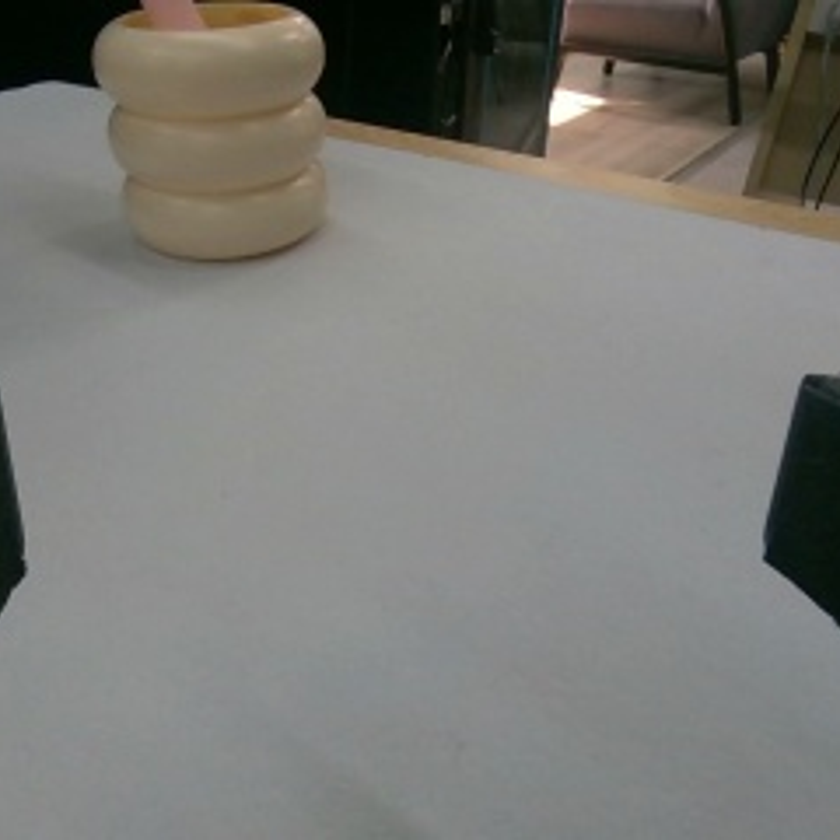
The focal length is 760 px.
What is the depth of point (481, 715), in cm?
16.5
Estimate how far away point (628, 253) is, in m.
0.359
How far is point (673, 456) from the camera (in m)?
0.235
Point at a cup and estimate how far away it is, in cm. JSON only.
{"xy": [218, 113], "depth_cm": 31.9}
